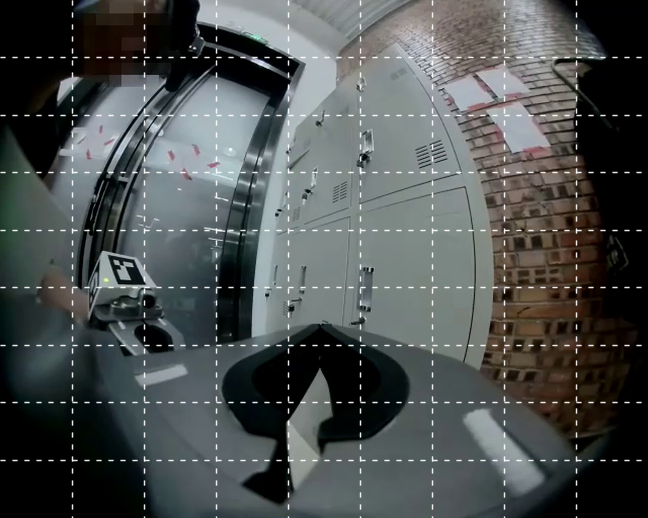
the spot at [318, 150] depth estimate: 25 in
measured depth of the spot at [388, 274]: 12 in
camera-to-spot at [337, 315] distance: 16 in
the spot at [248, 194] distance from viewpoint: 37 in
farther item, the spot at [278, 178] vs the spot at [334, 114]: the spot at [278, 178]
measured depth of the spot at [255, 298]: 31 in
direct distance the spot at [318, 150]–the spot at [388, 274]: 26 in
